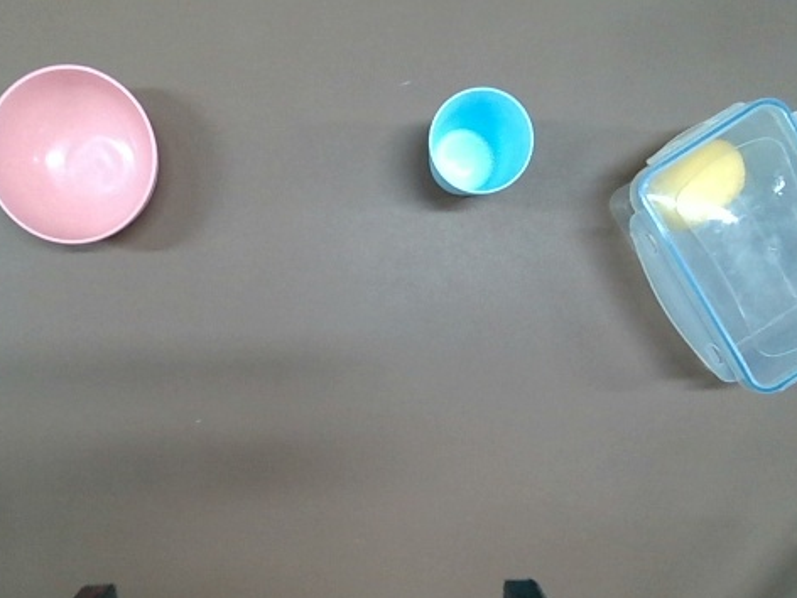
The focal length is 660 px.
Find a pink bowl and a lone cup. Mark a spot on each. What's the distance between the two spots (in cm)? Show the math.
Pink bowl: at (71, 152), depth ≈ 54.7 cm
Lone cup: at (482, 139), depth ≈ 54.8 cm
Difference across the image ≈ 34.6 cm
Depth difference = 54.8 - 54.7 = 0.1 cm
Total distance = √(difference across the image² + depth difference²) = √(34.6² + 0.1²) = 34.6 cm
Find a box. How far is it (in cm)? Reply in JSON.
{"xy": [759, 247], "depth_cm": 50.7}
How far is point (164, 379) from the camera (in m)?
0.57
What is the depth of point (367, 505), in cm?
58.7
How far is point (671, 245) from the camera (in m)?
0.48
